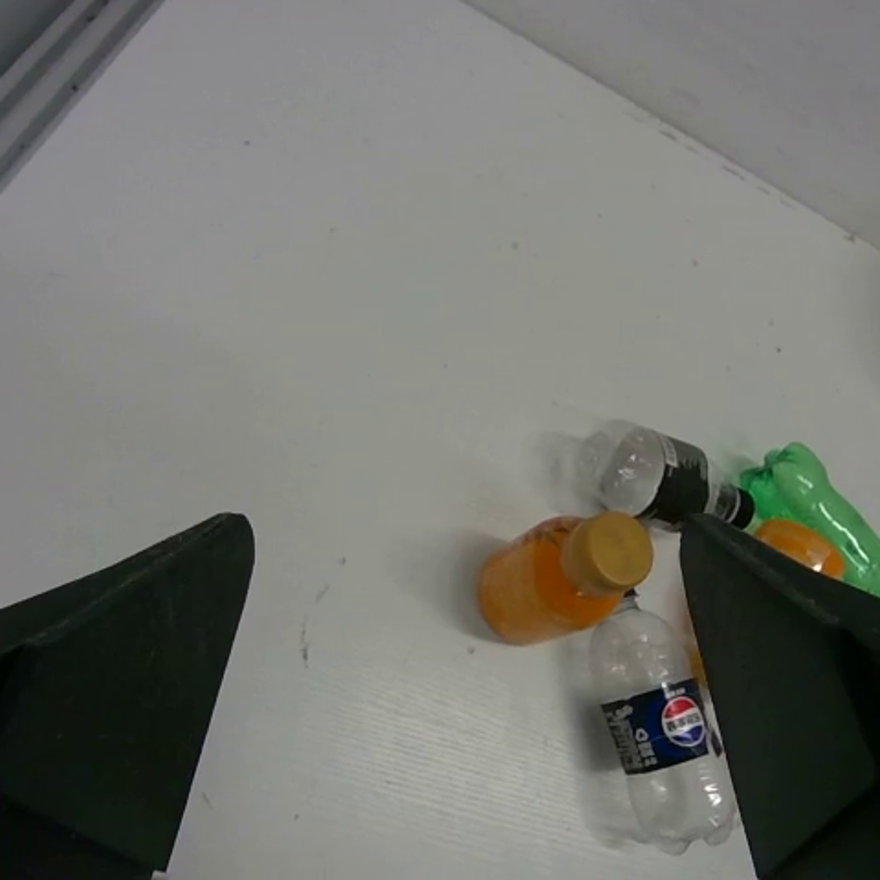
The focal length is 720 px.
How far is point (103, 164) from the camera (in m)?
0.44
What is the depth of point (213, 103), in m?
0.48
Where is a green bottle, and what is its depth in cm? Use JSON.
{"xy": [794, 490], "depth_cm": 50.7}
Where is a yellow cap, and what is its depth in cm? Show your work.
Pixel: (607, 558)
Edges: (565, 553), (651, 553)
Span in the image = 651 - 565 = 86 px
Physical span ≈ 4.1 cm
Distance from the camera = focal length · physical span / span in the image = 720 · 4.1 / 86 = 34.3 cm
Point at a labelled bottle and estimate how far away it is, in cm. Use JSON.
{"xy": [640, 472], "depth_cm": 43.7}
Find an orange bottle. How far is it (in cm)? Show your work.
Pixel: (563, 576)
Edges: (550, 521), (580, 629)
Span in the image = √((580 - 550)² + (629 - 521)²) = 112 px
Physical span ≈ 5.6 cm
Distance from the camera = focal length · physical span / span in the image = 720 · 5.6 / 112 = 36.0 cm
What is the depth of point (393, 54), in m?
0.57
